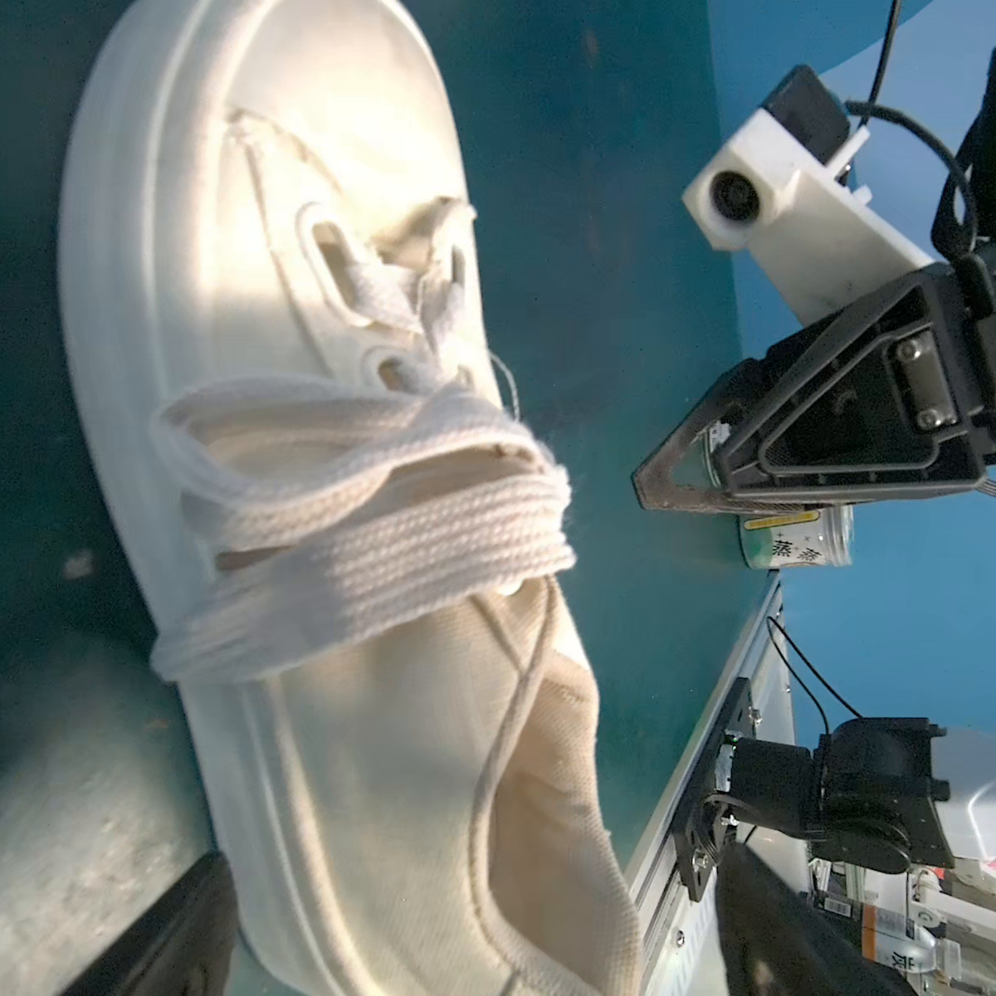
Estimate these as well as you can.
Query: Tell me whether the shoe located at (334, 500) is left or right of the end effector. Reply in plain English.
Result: To grasp the shoe located at (334, 500), the jaws have to slide left.
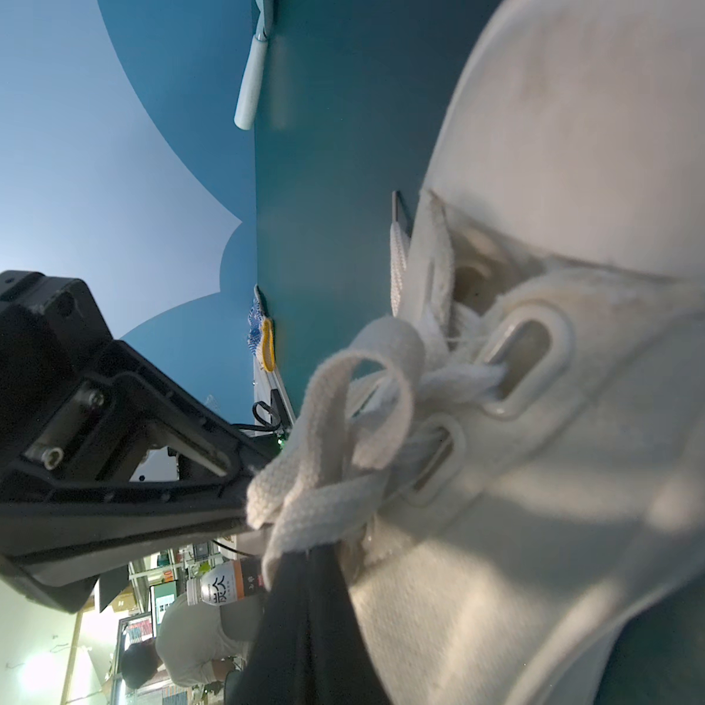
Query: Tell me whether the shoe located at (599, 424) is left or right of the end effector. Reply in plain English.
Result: To grasp the shoe located at (599, 424), the jaws have to slide right.
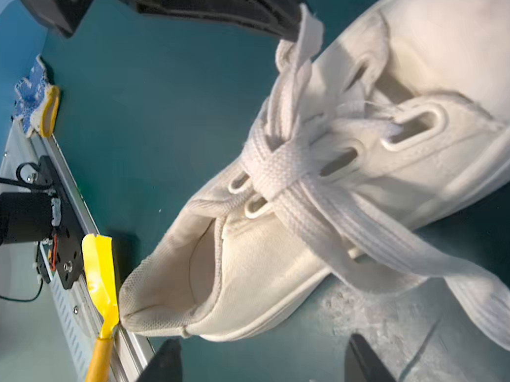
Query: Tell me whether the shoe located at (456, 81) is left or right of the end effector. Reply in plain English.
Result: To grasp the shoe located at (456, 81), the jaws have to slide right.
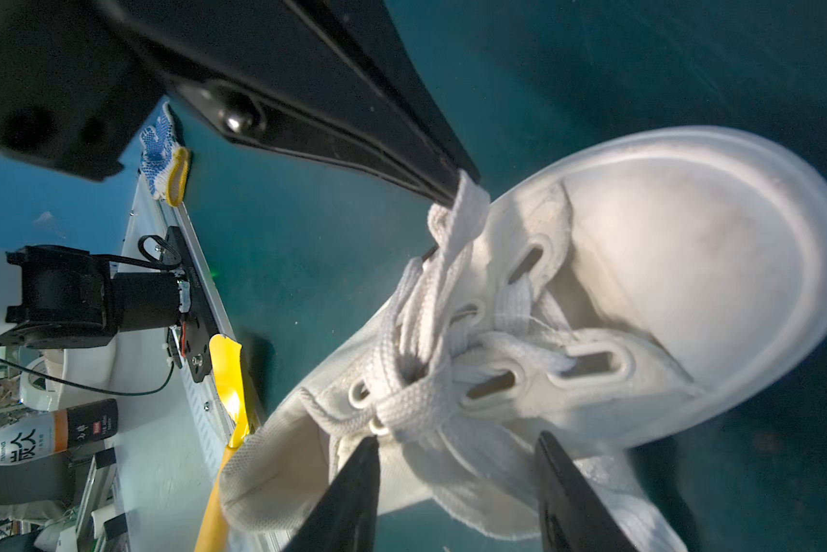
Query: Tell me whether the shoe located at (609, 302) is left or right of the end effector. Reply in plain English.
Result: To grasp the shoe located at (609, 302), the jaws have to slide right.
